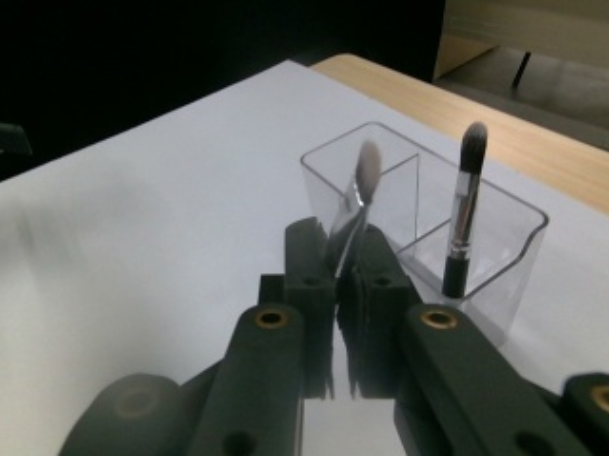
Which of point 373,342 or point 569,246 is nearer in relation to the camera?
point 373,342

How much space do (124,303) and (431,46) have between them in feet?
4.142

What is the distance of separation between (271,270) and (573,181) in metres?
0.282

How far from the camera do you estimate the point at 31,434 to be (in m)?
0.259

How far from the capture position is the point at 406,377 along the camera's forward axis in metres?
0.076

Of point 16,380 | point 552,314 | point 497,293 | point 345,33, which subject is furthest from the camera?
point 345,33

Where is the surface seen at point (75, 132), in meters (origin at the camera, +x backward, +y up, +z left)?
(-0.767, 0.182, 0.435)

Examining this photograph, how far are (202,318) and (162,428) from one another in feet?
0.867

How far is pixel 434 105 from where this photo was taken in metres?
0.505

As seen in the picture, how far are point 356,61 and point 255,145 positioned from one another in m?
0.269

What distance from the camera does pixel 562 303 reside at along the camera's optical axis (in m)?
0.266

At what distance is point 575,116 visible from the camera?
1530mm

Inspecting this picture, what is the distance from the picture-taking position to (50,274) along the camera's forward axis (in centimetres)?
36.5

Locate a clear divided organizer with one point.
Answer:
(509, 249)

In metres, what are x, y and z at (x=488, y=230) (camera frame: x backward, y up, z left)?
(-0.225, -0.002, -0.099)

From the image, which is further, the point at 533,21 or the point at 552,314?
the point at 533,21

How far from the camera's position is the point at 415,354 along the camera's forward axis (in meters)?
0.067

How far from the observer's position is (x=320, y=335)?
0.260 ft
